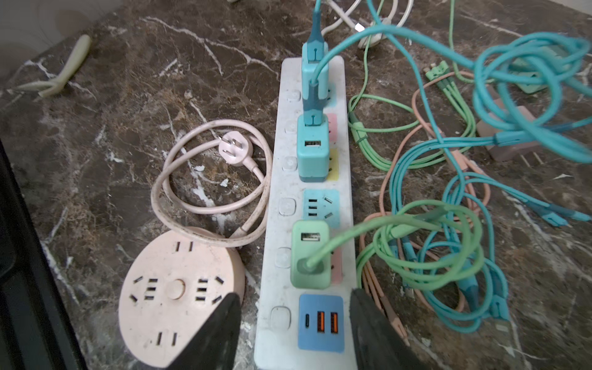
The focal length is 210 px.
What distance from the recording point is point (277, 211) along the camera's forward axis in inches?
7.54

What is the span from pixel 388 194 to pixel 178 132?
0.881 feet

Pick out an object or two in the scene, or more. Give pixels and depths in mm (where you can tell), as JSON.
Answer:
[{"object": "round pink socket", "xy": [179, 294], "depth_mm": 172}, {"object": "green plug", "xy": [310, 253]}, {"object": "blue plug", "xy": [315, 73], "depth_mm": 128}, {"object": "teal plug", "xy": [312, 153], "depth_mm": 158}, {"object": "USB panel", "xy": [320, 321], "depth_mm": 157}]

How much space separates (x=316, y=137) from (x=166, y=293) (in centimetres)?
17.4

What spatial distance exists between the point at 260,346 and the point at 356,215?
0.135 m

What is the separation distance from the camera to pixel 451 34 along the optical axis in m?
0.299

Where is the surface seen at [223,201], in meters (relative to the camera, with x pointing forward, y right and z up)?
(0.232, -0.081, -0.020)

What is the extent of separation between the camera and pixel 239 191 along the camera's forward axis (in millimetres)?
235

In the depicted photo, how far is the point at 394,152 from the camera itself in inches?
9.37

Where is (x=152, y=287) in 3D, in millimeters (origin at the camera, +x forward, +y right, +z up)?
(177, -123, -84)

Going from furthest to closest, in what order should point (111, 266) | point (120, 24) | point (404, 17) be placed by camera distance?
point (120, 24)
point (404, 17)
point (111, 266)

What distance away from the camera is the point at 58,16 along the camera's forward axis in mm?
399

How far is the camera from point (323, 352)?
0.149 m

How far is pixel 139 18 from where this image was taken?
383 mm

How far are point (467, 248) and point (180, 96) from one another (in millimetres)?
352

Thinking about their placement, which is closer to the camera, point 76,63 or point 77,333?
point 77,333

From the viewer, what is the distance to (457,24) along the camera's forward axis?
0.305 m

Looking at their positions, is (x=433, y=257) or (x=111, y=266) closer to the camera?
(x=433, y=257)
